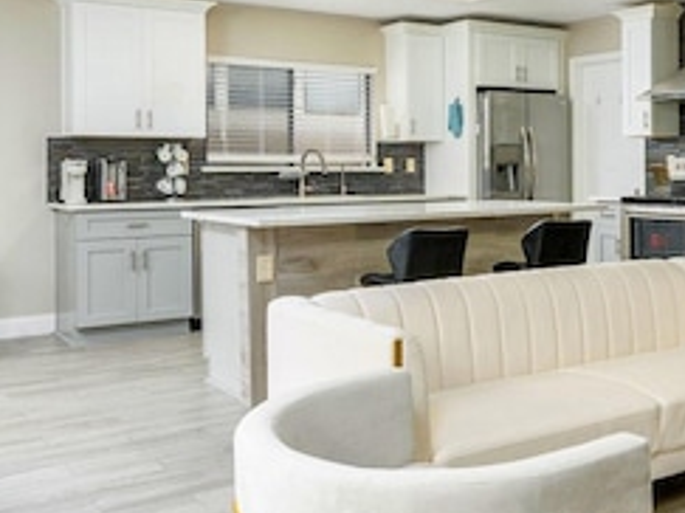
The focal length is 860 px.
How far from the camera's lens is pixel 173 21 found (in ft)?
22.0

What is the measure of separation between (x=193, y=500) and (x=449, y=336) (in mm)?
1122

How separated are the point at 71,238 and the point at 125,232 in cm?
36

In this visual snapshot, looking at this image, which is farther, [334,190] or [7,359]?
[334,190]

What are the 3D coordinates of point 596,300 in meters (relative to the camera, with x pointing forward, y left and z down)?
(3.44, -1.04, 0.18)

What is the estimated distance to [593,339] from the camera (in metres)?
3.41

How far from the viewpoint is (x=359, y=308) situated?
3.07 metres

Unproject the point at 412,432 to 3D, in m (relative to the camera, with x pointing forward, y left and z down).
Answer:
(2.27, -0.19, 0.45)

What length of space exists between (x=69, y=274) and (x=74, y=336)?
444 millimetres

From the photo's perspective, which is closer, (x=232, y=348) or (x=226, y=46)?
(x=232, y=348)

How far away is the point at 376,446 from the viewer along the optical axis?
6.95 ft

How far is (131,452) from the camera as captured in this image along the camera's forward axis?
3902mm

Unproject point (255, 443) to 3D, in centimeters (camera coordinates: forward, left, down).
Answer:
(159, 15, 33)

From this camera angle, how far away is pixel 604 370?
10.7 ft

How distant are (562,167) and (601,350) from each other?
4.94m

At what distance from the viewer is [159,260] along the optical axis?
6.53m

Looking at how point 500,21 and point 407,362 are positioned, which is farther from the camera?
point 500,21

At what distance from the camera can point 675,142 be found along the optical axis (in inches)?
279

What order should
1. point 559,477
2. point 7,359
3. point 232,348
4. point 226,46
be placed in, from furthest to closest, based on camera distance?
1. point 226,46
2. point 7,359
3. point 232,348
4. point 559,477

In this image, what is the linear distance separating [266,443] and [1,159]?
221 inches

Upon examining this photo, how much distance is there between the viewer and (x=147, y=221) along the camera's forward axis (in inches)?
255

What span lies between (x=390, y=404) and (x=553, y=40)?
666cm

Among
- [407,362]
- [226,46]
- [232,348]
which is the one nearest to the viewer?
[407,362]
